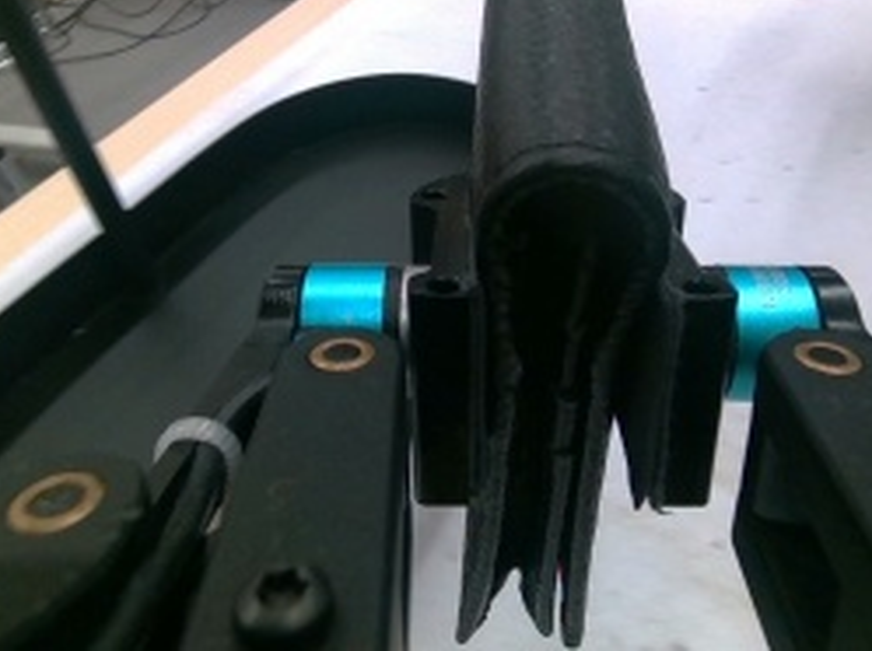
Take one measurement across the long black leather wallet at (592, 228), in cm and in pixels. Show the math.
True span ≈ 2.2 cm
Opposite edges: (469, 226), (676, 231)
Span in pixels = √((676 - 469)² + (231 - 226)²) = 207 px
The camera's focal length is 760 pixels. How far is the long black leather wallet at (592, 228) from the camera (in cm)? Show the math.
Depth = focal length × true span / span in pixels = 760 × 2.2 / 207 = 8.1 cm
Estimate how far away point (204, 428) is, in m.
0.071
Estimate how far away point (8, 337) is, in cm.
27.4
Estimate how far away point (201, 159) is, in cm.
33.7
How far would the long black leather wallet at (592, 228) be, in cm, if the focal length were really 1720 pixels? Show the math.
Depth = focal length × true span / span in pixels = 1720 × 2.2 / 207 = 18.3 cm
